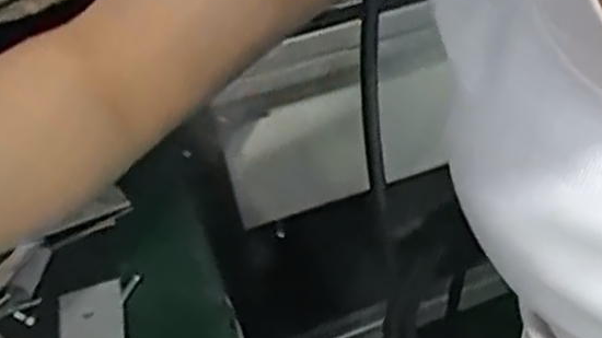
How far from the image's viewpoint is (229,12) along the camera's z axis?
352mm

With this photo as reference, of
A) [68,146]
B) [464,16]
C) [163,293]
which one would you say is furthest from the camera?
[163,293]

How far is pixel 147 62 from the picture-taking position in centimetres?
34.7

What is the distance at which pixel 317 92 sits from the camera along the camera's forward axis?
75.0 cm

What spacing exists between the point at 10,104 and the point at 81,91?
26 millimetres

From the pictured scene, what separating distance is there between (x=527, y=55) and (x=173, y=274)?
25.5cm

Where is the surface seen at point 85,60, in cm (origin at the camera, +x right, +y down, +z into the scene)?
(-8.5, -4.3, 34.3)

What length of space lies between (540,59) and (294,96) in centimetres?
54.7

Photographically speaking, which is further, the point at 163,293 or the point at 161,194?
the point at 161,194

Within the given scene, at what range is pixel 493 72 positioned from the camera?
0.214 meters

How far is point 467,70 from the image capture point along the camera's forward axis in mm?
225

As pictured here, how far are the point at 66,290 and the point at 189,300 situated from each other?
6.9cm

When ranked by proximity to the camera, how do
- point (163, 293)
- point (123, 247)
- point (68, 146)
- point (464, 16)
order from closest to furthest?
point (464, 16)
point (68, 146)
point (163, 293)
point (123, 247)

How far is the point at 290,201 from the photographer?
738 mm

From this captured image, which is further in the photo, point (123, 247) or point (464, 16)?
point (123, 247)

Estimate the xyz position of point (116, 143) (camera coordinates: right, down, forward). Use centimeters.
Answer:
(-7.4, -1.0, 34.8)

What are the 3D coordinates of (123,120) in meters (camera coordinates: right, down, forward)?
(-0.071, -0.019, 0.347)

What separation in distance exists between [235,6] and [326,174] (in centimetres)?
41.0

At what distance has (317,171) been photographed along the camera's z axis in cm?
75.0

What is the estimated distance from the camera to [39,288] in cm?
42.3

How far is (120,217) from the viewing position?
0.469 m

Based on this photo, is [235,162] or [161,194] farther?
[235,162]

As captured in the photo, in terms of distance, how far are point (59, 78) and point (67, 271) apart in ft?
0.434
